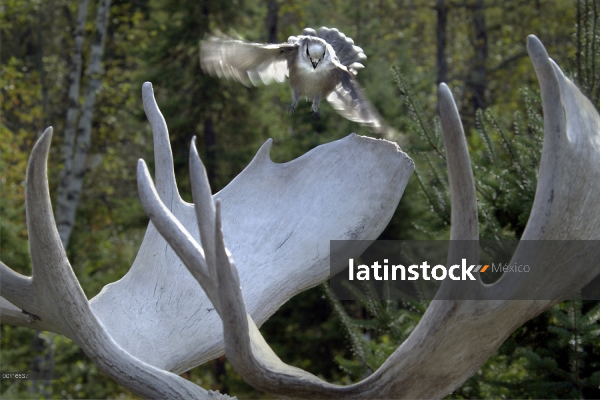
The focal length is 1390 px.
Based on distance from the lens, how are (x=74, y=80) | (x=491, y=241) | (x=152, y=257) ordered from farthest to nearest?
(x=74, y=80), (x=491, y=241), (x=152, y=257)

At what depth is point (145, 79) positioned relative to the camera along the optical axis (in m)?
19.8

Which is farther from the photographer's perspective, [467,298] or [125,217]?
[125,217]

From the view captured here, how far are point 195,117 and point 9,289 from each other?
15.5m

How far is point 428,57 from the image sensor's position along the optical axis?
3300 cm

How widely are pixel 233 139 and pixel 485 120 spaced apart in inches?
493

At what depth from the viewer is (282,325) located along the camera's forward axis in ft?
61.7

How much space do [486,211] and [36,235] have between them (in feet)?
12.6

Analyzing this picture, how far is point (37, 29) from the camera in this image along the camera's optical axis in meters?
28.0

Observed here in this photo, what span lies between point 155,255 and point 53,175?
63.1ft

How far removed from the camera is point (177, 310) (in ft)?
16.6

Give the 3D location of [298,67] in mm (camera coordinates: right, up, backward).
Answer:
(-7, 576, -6027)

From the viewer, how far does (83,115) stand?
786 inches

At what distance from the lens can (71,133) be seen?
19.5m

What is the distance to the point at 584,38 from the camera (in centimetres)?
762

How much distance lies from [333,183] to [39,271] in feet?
5.13

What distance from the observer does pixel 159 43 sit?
19844 millimetres

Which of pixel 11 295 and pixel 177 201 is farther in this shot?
pixel 177 201

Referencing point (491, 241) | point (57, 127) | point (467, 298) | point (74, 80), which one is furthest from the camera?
point (57, 127)

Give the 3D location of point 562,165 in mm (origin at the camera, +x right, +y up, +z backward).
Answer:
(680, 91, -3605)

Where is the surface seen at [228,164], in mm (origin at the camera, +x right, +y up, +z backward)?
(-1008, 502, -19578)

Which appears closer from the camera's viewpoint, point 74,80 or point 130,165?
point 74,80

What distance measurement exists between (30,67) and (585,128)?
27.0 meters
